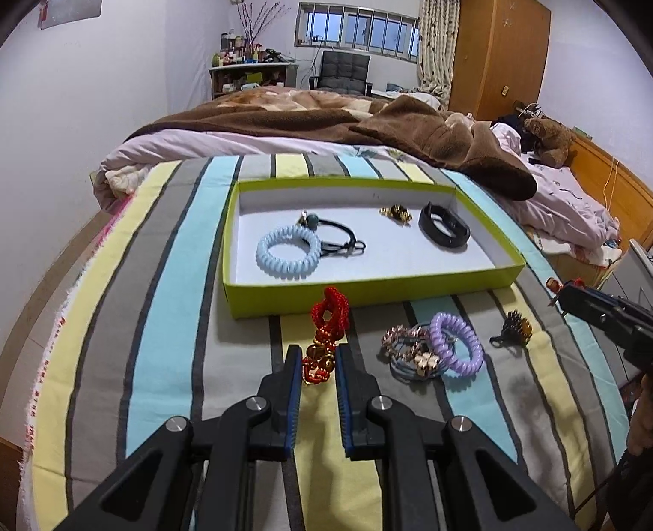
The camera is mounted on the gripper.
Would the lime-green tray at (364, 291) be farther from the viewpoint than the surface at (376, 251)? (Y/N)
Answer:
N
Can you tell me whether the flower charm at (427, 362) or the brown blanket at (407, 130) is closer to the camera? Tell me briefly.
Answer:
It looks like the flower charm is nearer.
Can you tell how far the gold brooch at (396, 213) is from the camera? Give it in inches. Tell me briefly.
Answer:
Close to 11.2 inches.
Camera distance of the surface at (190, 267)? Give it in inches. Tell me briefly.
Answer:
Around 8.1 inches.
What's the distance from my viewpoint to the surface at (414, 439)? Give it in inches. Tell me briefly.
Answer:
That's 2.3 inches.
